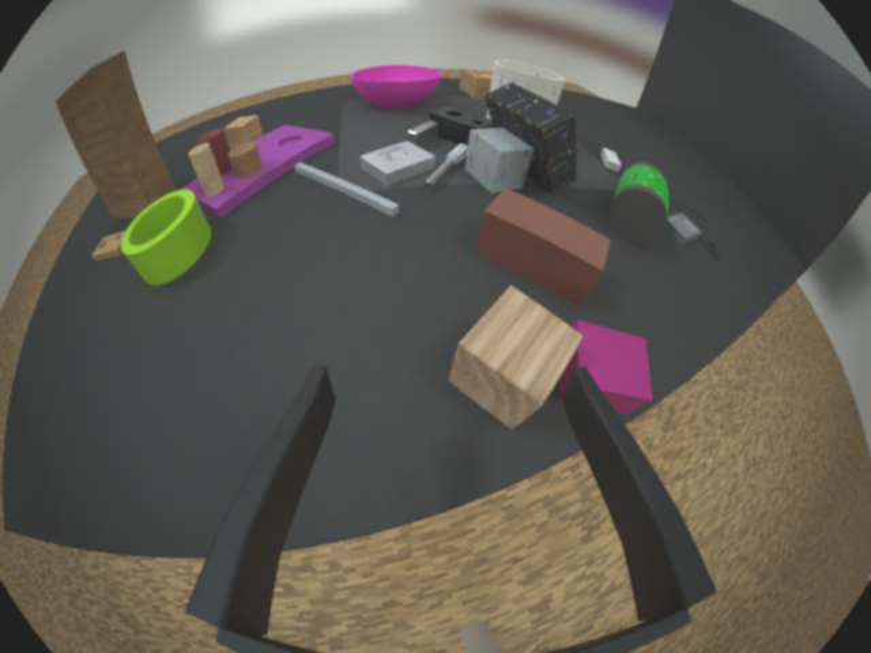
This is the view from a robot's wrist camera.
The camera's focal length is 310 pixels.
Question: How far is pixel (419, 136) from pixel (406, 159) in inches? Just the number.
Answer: 2.7

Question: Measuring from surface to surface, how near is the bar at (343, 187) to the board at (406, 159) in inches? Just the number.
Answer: 1.1

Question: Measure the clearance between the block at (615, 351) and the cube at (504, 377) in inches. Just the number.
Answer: 0.3

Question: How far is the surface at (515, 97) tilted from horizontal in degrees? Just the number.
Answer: 27

